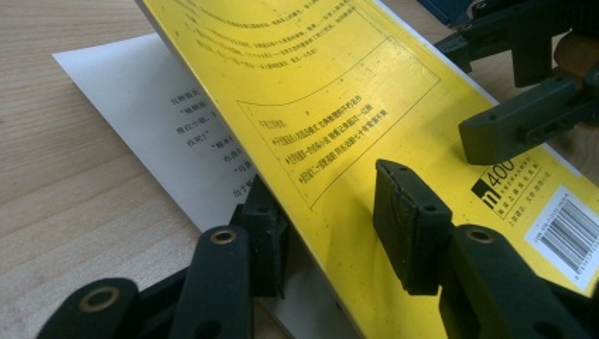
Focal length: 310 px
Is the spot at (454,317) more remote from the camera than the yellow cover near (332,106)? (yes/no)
No

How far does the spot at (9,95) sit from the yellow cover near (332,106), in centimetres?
12.5 cm

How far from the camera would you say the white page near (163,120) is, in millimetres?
131 mm

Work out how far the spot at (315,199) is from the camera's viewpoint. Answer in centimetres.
9.2 cm

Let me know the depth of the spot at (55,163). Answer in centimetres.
10.9 cm

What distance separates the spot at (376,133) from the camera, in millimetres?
128 mm

